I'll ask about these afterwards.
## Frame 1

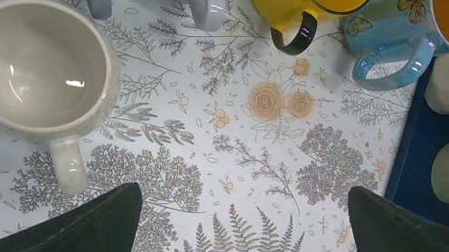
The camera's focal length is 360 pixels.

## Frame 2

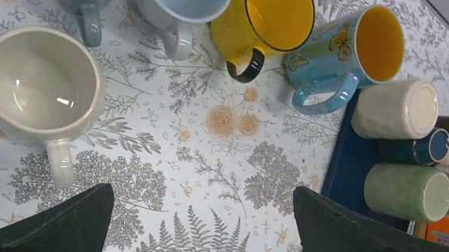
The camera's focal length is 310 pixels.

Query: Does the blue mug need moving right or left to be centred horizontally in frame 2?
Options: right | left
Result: left
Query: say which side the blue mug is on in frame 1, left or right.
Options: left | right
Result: right
